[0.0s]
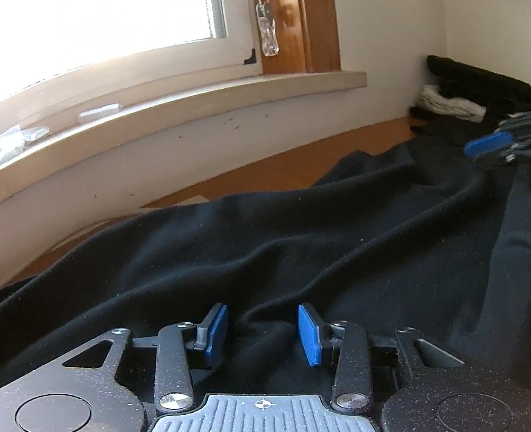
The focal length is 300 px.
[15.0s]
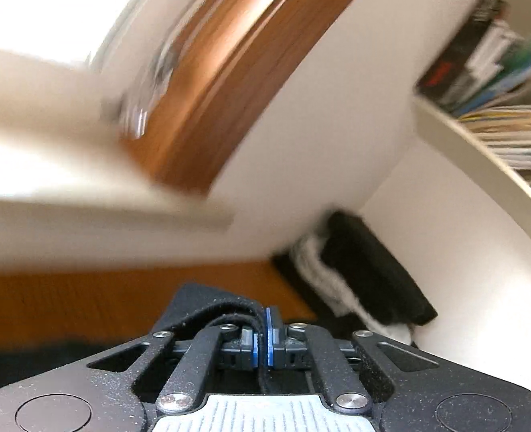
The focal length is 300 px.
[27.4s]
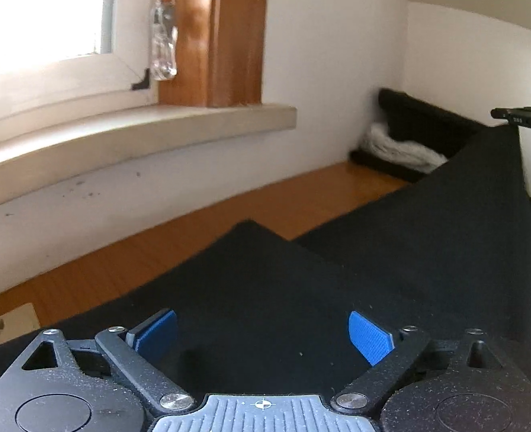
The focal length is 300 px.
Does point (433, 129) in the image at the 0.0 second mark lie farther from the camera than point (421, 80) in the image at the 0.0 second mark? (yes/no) No
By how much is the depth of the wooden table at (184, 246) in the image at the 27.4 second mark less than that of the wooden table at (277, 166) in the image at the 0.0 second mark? 4.9 in
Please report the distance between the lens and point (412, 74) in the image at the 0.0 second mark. Approx. 23.9 in
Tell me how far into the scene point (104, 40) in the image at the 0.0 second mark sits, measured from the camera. Approx. 12.9 in
